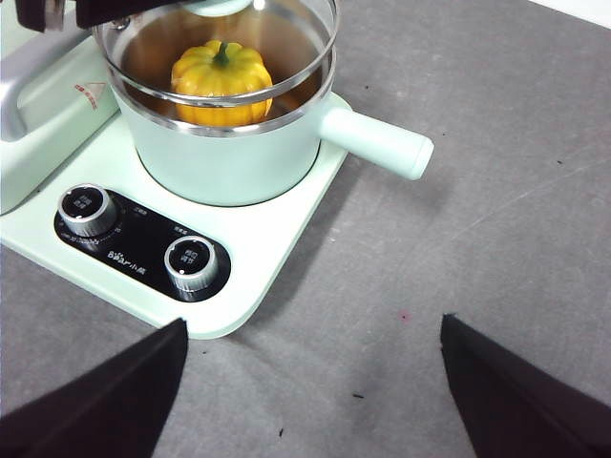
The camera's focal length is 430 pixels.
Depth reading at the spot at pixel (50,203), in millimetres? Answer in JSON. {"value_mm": 318}
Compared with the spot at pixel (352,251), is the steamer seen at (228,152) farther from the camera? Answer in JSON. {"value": false}
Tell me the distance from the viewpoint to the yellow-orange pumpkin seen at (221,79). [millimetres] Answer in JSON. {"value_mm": 330}
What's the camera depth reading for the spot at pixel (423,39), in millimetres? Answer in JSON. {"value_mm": 551}
